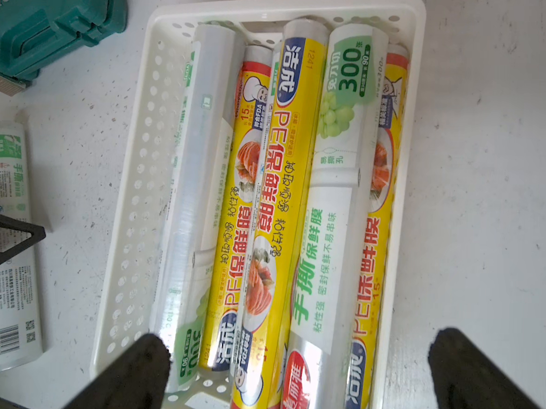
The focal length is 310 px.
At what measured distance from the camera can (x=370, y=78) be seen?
0.226m

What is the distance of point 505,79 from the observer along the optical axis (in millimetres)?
259

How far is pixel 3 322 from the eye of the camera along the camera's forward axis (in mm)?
421

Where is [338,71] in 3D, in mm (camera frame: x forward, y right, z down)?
(230, 51, -96)

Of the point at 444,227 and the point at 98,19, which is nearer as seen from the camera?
the point at 444,227

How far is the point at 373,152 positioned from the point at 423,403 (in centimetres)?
21.1

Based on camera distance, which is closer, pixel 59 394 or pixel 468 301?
pixel 468 301

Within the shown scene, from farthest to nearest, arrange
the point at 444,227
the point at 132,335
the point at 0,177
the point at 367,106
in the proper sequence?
the point at 0,177 > the point at 132,335 > the point at 444,227 > the point at 367,106

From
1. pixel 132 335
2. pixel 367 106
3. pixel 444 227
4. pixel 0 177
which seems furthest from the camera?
pixel 0 177

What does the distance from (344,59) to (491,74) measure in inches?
5.76

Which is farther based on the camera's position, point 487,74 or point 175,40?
point 175,40

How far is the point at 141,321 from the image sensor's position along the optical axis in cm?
34.7

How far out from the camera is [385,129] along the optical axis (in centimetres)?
25.7

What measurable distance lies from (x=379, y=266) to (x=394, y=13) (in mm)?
187

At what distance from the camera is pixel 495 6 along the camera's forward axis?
26.3 centimetres

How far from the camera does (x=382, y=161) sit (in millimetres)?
258

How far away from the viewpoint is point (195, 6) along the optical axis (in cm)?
28.1

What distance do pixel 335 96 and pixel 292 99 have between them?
0.121 feet

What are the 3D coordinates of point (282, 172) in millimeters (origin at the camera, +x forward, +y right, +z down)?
(250, 8, -25)

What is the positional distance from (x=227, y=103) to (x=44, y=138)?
33.2 cm

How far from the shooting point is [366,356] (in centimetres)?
26.5

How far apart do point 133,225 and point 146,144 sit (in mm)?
76

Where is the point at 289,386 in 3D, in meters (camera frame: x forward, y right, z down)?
(0.244, 0.013, 0.125)
